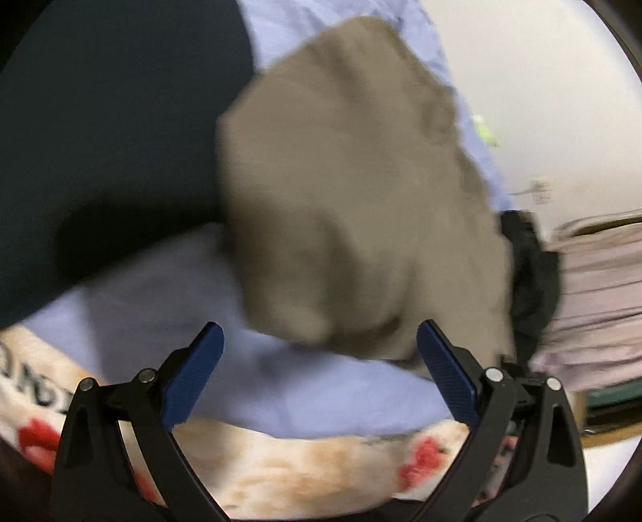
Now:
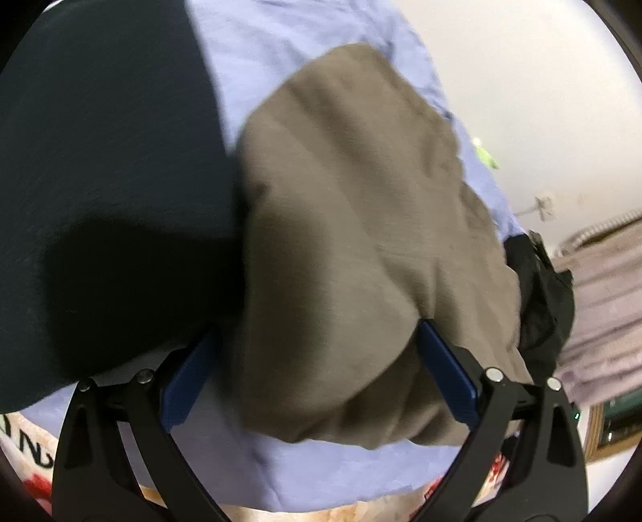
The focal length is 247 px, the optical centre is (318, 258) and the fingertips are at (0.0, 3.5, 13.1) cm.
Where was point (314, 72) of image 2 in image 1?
[330, 38]
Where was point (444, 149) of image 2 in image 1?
[444, 116]
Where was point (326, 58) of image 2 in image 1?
[341, 27]
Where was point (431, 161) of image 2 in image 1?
[429, 123]
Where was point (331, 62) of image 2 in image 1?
[345, 30]
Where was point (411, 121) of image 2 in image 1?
[414, 87]
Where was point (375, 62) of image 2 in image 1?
[385, 33]
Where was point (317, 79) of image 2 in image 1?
[335, 42]
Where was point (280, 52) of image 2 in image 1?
[302, 18]
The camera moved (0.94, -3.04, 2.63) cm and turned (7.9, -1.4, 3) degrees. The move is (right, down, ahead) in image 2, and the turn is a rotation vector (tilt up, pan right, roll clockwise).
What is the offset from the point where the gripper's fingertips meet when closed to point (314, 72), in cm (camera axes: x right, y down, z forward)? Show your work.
In image 1: (330, 38)
Lens distortion: too large to triangulate
Depth by eye ≈ 14.3 cm
Right of the camera ≈ -0.3 cm
Down from the camera ≈ -13.6 cm
From the fingertips = (right, down, depth) - fingertips = (-0.3, -13.6, 14.3) - (0.0, 3.5, 13.1) = (-0.3, -17.1, 1.2) cm
Would the fingertips close on that exact spot? no
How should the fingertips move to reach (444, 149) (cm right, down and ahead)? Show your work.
In image 1: (444, 116)
Lens distortion: too large to triangulate
Depth by eye ≈ 24.9 cm
Right of the camera ≈ 15.2 cm
Down from the camera ≈ -13.1 cm
From the fingertips = (right, down, depth) - fingertips = (15.2, -13.1, 24.9) - (0.0, 3.5, 13.1) = (15.2, -16.6, 11.8) cm
Would the fingertips close on that exact spot? no
